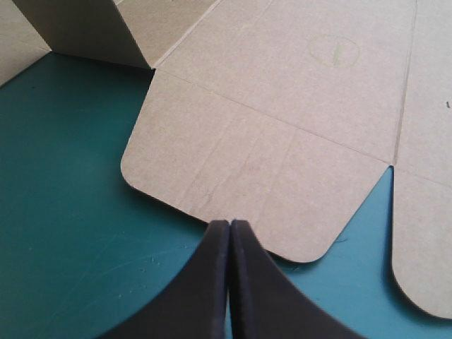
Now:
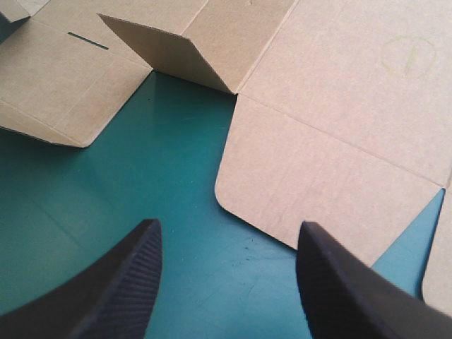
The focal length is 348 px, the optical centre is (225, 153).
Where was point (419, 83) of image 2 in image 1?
[348, 72]
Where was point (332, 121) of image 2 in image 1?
[265, 99]
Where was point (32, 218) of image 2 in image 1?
out of view
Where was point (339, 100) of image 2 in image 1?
[271, 81]
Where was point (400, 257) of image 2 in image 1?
[358, 239]
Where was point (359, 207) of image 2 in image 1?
[304, 184]
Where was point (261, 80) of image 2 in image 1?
[184, 59]
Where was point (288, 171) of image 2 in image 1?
[217, 146]
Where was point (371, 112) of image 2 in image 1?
[305, 93]
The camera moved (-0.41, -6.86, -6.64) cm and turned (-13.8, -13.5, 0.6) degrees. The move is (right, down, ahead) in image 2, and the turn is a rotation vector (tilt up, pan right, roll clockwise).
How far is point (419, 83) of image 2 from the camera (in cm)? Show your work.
Same point in image 1: (348, 72)
Lens distortion: small
With the camera's turn undone = (348, 72) rotated by (13.8, 13.5, -0.6) degrees = (469, -44)
Shift in y = -44 - 83 = -127 px
Pixels from centre = -44 - 153 = -197 px
Depth = (focal length * move down - pixels from centre * move ahead) / shift = (348 * (-6.86) - (-197) * (-6.64)) / (-127) = (-2387.28 - 1308.08) / (-127) = -3695.36 / (-127) = 29.1 cm
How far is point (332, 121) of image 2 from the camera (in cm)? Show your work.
Same point in image 1: (265, 99)
Lens distortion: small
With the camera's turn undone = (265, 99) rotated by (13.8, 13.5, -0.6) degrees = (358, 0)
Shift in y = 0 - 121 = -121 px
Pixels from centre = 0 - 153 = -153 px
Depth = (focal length * move down - pixels from centre * move ahead) / shift = (348 * (-6.86) - (-153) * (-6.64)) / (-121) = (-2387.28 - 1015.92) / (-121) = -3403.2 / (-121) = 28.1 cm
